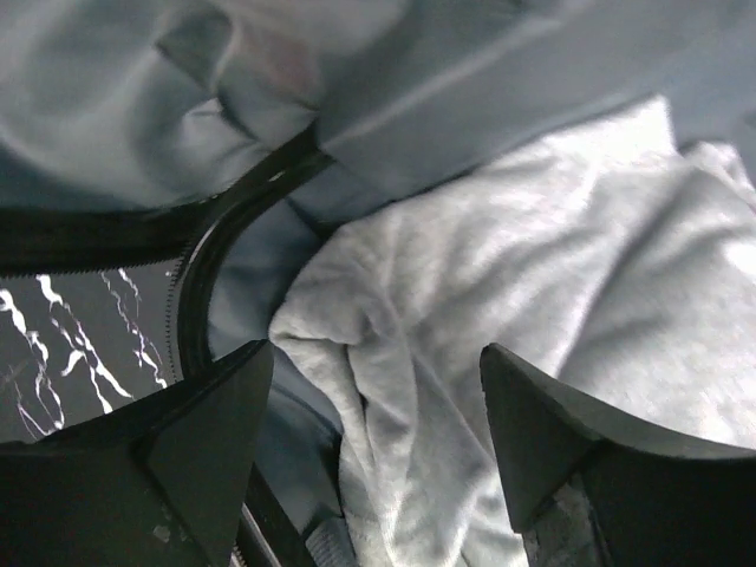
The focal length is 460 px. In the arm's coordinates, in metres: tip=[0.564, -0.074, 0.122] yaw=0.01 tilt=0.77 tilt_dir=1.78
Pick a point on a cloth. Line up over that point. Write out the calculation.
Cloth: at (594, 253)
Spot straight below the gripper: (379, 340)
Gap right in the image ~ 0.077 m
Gap up in the image ~ 0.030 m
Image right, in the arm's axes = (cos(yaw), sin(yaw)) = (cos(0.01), sin(0.01)) = (1.000, 0.010)
Image up, in the arm's axes = (-sin(yaw), cos(yaw)) = (-0.010, 1.000)
Move = gap right * image right + gap up * image up = 0.077 * (1.000, 0.010) + 0.030 * (-0.010, 1.000) = (0.077, 0.031) m
Target = tip + move = (0.564, -0.074) + (0.077, 0.031) = (0.641, -0.043) m
Distance to move = sqrt(0.077**2 + 0.031**2) = 0.083 m
Already lined up (within 0.02 m)? 0.083 >= 0.02, so no
